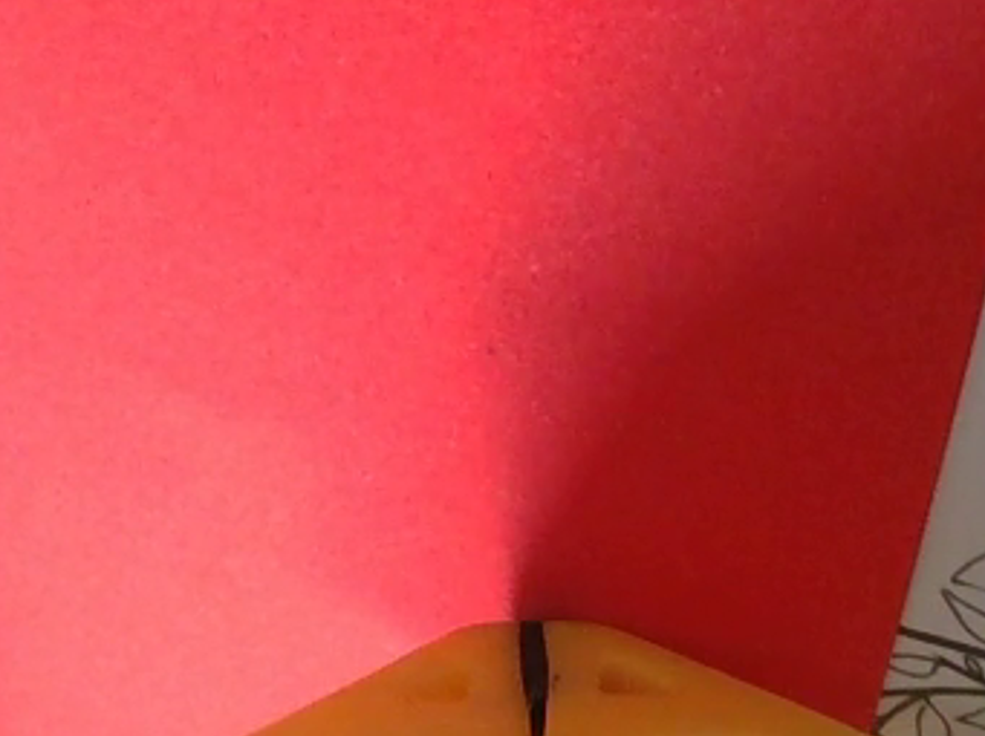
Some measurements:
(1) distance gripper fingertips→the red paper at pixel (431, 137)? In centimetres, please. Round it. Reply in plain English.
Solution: I estimate 5 centimeters.
